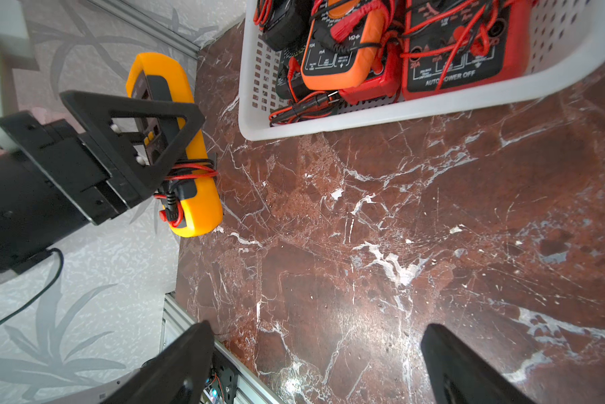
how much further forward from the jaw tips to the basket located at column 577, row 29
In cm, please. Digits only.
10.2
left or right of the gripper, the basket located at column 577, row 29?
right
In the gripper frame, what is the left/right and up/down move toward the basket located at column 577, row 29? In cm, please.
right by 15.4 and up by 11.3
